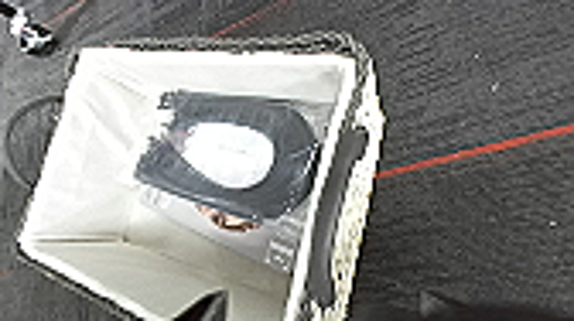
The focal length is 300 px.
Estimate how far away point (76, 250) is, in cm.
37.9
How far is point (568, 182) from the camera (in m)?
0.298
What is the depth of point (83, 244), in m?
0.412
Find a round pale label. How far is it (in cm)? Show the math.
Location: (230, 151)
Edge pixels: (216, 178), (242, 126)
Span in the image = √((242 - 216)² + (178 - 126)²) = 58 px
Physical span ≈ 7.4 cm
Depth = focal length × physical span / span in the image = 300 × 7.4 / 58 = 38.3 cm
